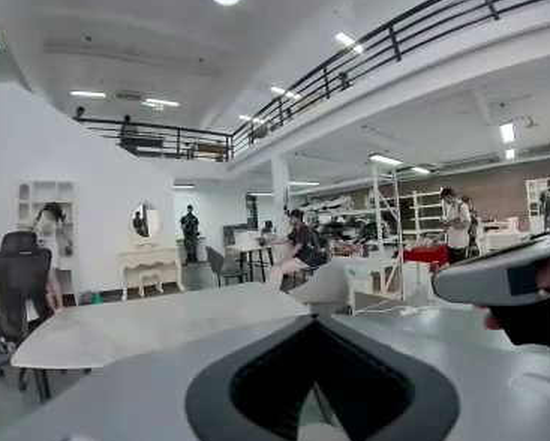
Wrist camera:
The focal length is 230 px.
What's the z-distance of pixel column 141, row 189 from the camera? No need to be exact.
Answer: around 13 ft
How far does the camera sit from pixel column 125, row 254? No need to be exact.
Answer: around 12 ft
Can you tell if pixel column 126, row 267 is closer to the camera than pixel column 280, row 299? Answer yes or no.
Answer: no
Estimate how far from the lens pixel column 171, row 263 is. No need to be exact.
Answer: around 13 ft
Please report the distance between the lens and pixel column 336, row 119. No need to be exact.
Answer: around 10 ft
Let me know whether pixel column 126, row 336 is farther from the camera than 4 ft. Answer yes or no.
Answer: no
